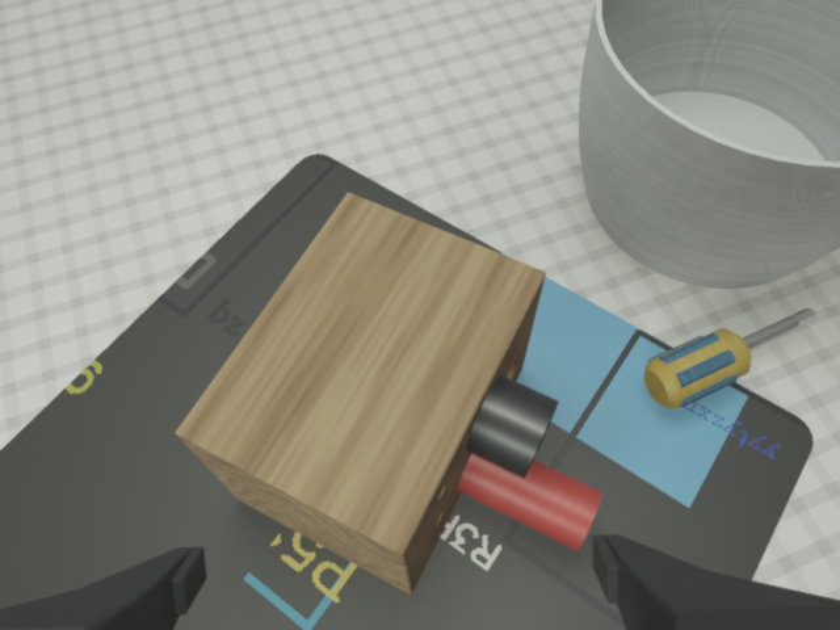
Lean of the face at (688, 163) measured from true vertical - 1 degree
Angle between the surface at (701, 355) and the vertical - 82 degrees
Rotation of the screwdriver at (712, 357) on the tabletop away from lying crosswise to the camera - 25 degrees
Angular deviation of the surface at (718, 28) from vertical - 9 degrees
